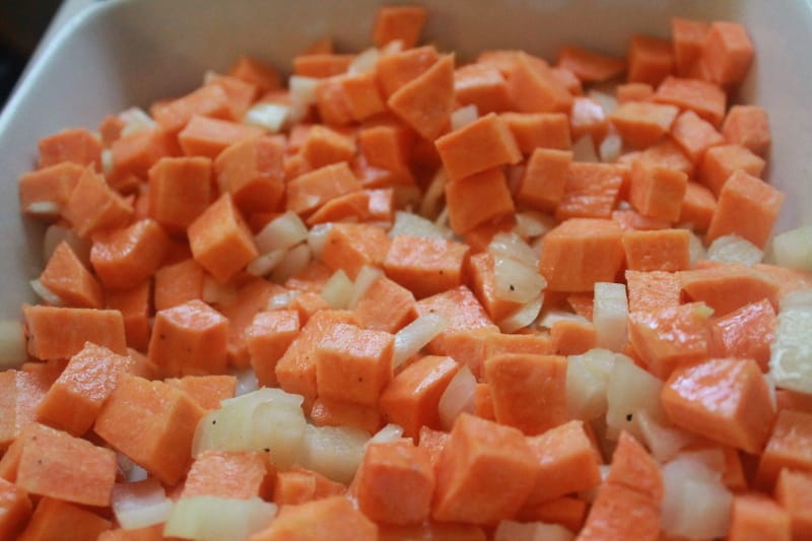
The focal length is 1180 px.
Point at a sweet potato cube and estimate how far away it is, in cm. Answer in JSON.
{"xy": [722, 402], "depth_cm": 23.4}
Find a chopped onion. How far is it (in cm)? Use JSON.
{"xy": [694, 499], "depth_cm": 23.1}
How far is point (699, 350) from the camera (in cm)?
24.3
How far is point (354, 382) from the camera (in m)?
0.268
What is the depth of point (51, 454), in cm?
25.6
